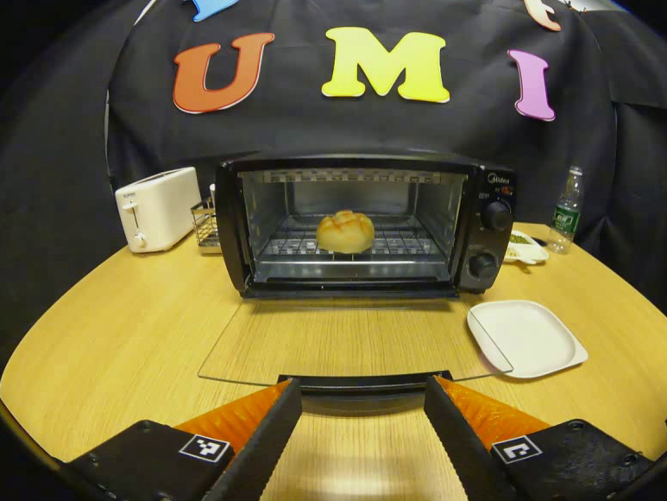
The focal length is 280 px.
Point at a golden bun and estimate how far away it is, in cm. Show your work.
Pixel: (345, 231)
Edge pixels: (317, 231), (374, 231)
Span in the image = 374 - 317 = 57 px
Physical span ~ 6.8 cm
Depth = focal length * physical span / span in the image = 280 * 6.8 / 57 = 33.4 cm
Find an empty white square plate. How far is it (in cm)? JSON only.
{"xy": [527, 339], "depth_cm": 26.7}
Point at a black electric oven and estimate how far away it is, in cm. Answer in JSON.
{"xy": [488, 209], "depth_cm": 26.4}
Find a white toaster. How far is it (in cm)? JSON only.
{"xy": [156, 207], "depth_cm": 37.7}
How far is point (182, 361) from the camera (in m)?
0.22
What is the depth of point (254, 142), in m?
0.57
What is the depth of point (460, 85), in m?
0.54
